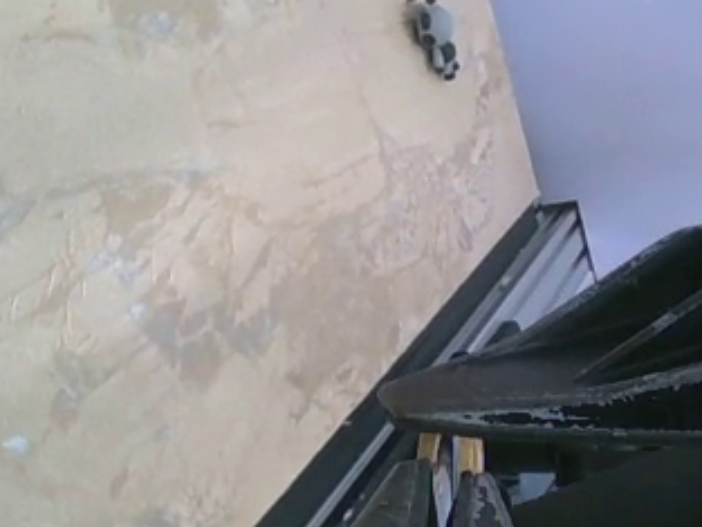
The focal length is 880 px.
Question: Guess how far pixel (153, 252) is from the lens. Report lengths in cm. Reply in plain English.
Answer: Along the camera's viewing axis, pixel (153, 252) is 39.7 cm out.

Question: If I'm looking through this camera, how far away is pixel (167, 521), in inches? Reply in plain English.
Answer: Pixel (167, 521) has a depth from the camera of 15.2 in.

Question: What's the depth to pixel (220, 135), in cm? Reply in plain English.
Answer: From the lens, pixel (220, 135) is about 44.0 cm away.

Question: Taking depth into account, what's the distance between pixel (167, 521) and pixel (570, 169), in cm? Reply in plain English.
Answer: Pixel (167, 521) and pixel (570, 169) are 53.6 cm apart.

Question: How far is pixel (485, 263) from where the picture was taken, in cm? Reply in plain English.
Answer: The camera sees pixel (485, 263) at a depth of 66.2 cm.

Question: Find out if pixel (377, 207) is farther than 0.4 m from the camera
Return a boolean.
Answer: true

